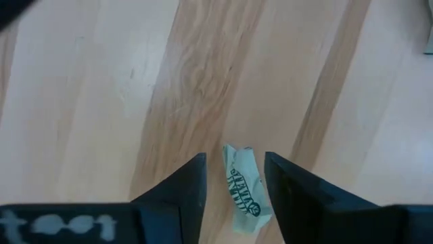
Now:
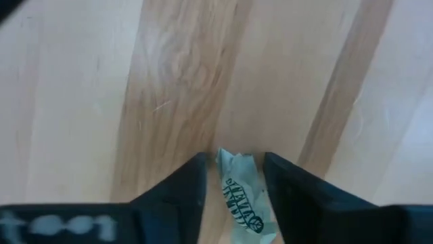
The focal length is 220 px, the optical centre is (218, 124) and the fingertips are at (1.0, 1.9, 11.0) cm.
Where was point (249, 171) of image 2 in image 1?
[249, 163]
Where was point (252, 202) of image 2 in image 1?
[251, 190]
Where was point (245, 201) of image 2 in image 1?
[246, 189]
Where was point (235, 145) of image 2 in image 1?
[238, 141]
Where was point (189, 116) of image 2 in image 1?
[202, 118]
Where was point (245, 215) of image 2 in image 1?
[245, 202]
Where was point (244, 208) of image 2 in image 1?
[245, 195]
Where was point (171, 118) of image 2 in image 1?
[187, 119]
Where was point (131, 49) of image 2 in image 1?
[159, 62]
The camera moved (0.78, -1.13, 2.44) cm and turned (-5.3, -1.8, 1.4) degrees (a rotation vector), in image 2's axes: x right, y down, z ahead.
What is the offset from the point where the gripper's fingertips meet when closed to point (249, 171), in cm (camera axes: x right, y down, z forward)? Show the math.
Same point in image 1: (249, 163)
Lens distortion: small
Without the rotation = (249, 163) rotated by (5.3, 1.8, -1.4) degrees = (256, 142)
Disparity in y = 142 - 171 = -29 px
Pixels from centre = 142 - 124 = 18 px
Depth = (focal length × move down - pixels from centre × move ahead) / disparity = (220 × (-1.13) - 18 × 2.44) / (-29) = (-248.6 - 43.92) / (-29) = -292.52 / (-29) = 10.1 cm
Right of the camera = (x - centre x) × depth / focal length = (249 - 218) × 10.1 / 220 = 1.4 cm
Down from the camera = (y - centre y) × depth / focal length = (171 - 124) × 10.1 / 220 = 2.2 cm
Offset = (right, down, depth) - fingertips = (1.4, 2.2, 10.1) - (1.0, 1.9, 11.0) = (0.4, 0.3, -0.9) cm
Would closing now pinch that exact spot? yes
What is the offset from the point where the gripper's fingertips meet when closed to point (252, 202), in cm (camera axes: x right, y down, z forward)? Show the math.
Same point in image 1: (251, 190)
Lens distortion: small
Without the rotation = (251, 190) rotated by (5.3, 1.8, -1.4) degrees = (259, 168)
Disparity in y = 168 - 202 = -34 px
Pixels from centre = 168 - 124 = 44 px
Depth = (focal length × move down - pixels from centre × move ahead) / disparity = (220 × (-1.13) - 44 × 2.44) / (-34) = (-248.6 - 107.36) / (-34) = -355.96 / (-34) = 10.5 cm
Right of the camera = (x - centre x) × depth / focal length = (252 - 218) × 10.5 / 220 = 1.6 cm
Down from the camera = (y - centre y) × depth / focal length = (202 - 124) × 10.5 / 220 = 3.7 cm
Offset = (right, down, depth) - fingertips = (1.6, 3.7, 10.5) - (1.0, 1.9, 11.0) = (0.6, 1.8, -0.5) cm
Would closing now pinch that exact spot? maybe
